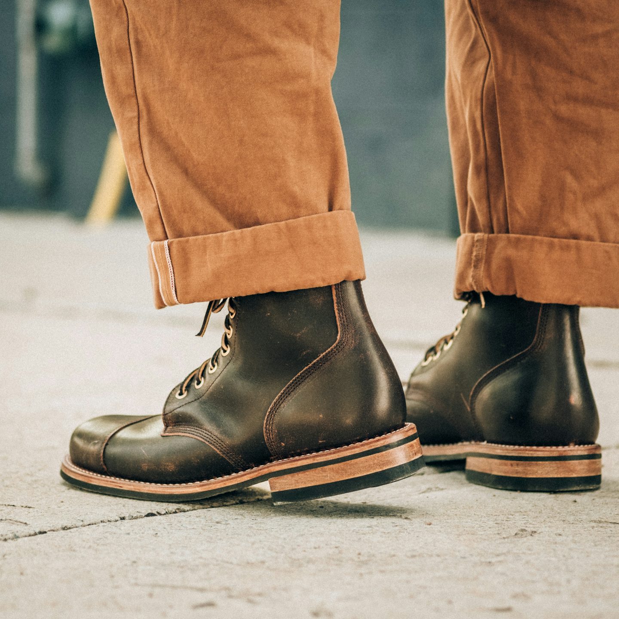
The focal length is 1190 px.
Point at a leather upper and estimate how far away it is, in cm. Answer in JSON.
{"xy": [261, 395], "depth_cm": 102.3}
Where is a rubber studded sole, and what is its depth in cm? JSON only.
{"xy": [280, 473], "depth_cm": 101.0}
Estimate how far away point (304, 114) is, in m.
0.992
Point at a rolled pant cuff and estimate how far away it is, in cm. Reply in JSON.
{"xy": [258, 258], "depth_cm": 98.1}
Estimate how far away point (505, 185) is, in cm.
112.9
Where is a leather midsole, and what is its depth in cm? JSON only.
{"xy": [261, 470], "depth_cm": 101.9}
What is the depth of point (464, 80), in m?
1.164
